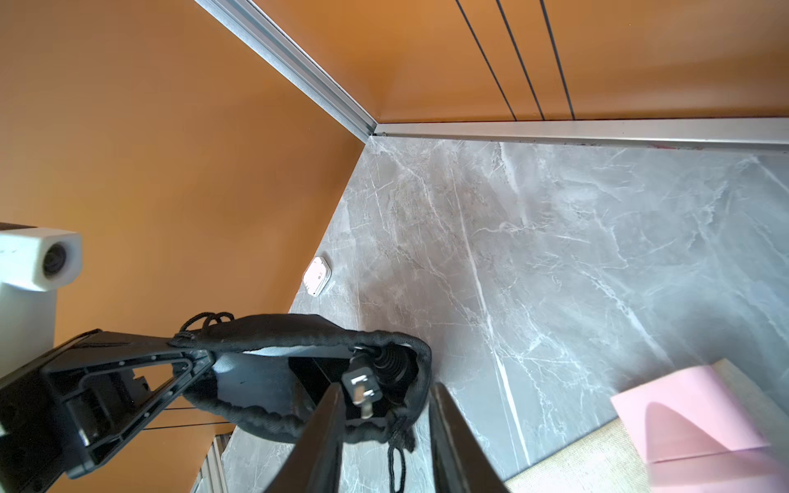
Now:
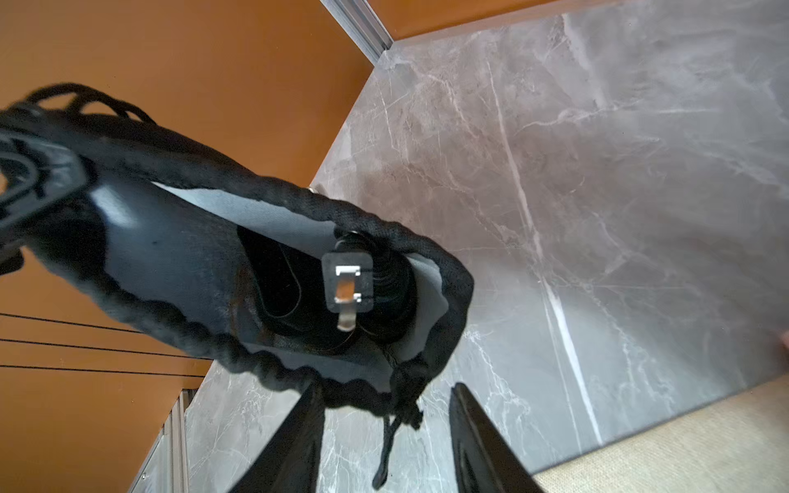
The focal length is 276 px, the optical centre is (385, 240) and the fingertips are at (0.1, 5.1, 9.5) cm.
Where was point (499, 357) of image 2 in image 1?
[468, 407]
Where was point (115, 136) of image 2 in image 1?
[225, 336]
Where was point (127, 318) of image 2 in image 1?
[240, 419]
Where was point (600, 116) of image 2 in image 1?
[525, 232]
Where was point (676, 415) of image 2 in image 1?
[567, 444]
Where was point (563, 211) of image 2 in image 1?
[505, 301]
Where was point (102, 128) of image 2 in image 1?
[219, 334]
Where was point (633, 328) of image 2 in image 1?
[545, 388]
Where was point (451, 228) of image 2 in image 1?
[432, 305]
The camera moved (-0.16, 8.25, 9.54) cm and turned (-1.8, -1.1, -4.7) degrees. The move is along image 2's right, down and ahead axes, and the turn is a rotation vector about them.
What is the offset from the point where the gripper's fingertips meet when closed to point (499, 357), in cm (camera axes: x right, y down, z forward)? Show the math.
Match in image 1: (468, 407)
Lens distortion: small, but non-square pixels can throw off triangulation
Estimated depth: about 19.7 cm
Right of the camera: about 8.1 cm
Down from the camera: about 7.8 cm
From the fingertips = (right, down, depth) - fingertips = (8.1, 7.8, 19.7) - (0.1, 5.1, 9.5) = (8.0, 2.7, 10.2) cm
Between the fingers? no
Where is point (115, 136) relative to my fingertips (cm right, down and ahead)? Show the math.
Match in image 1: (225, 336)
Lens distortion: small, but non-square pixels can throw off triangulation
Estimated depth: about 9.9 cm
Right of the camera: about -9.7 cm
Down from the camera: about -3.5 cm
From the fingertips = (right, down, depth) - fingertips = (-9.7, -3.5, 9.9) - (0.1, 5.1, 9.5) = (-9.8, -8.6, 0.4) cm
Between the fingers? no
